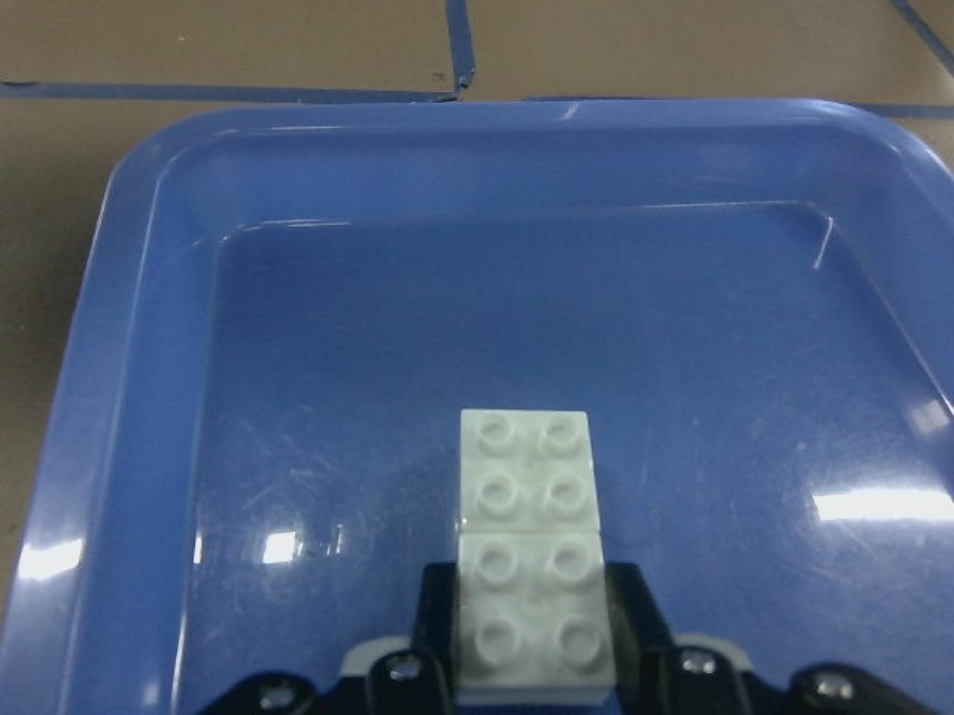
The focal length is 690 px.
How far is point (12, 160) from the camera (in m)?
0.244
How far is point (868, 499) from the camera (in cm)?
18.8
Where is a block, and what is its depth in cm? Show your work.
Position in the image: (529, 477)
Edges: (458, 557), (602, 557)
Span in pixels = 602 − 458 = 144 px
Real span ≈ 3.2 cm
Distance from the camera = focal length × real span ÷ span in pixels = 690 × 3.2 ÷ 144 = 15.3 cm
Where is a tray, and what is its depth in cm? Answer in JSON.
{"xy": [297, 297], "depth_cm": 21.5}
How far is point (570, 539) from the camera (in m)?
0.153
